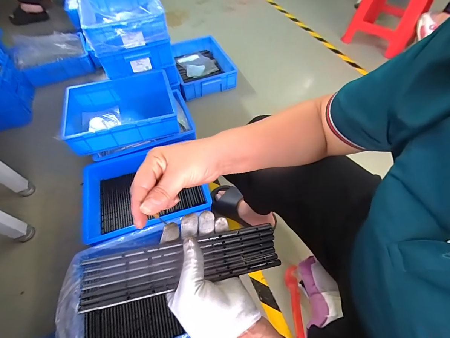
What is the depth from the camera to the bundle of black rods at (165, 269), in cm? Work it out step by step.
Edge pixels: (81, 287), (273, 244)
Actual size across the line of sight: about 22.8 cm
Size in the image = sqrt((273 - 81)^2 + (287 - 244)^2) = 197 px
Focal length: about 230 px
Depth = focal length * actual size / size in the image = 230 * 22.8 / 197 = 26.6 cm
